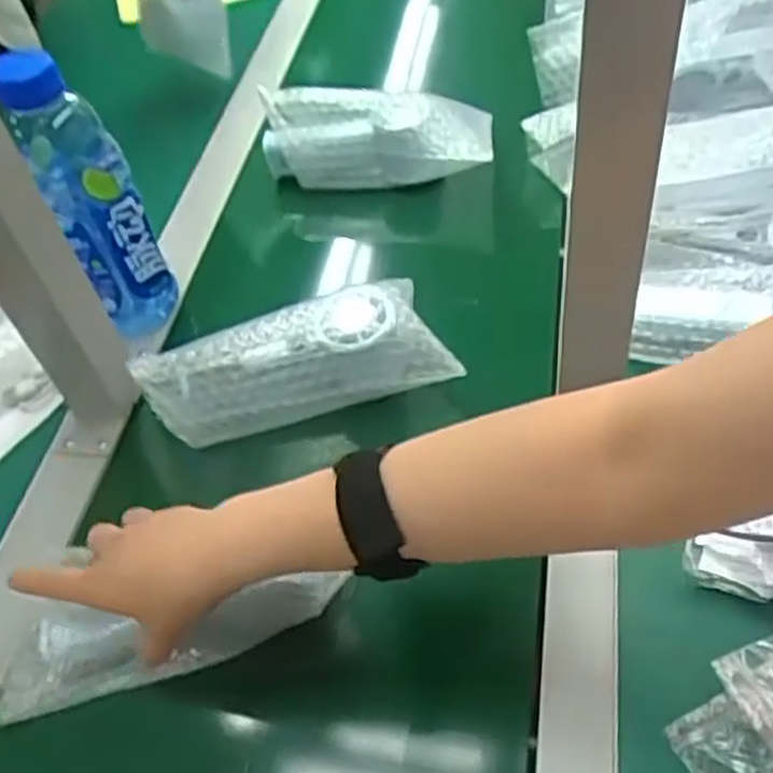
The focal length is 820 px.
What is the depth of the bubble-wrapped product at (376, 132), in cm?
71.3
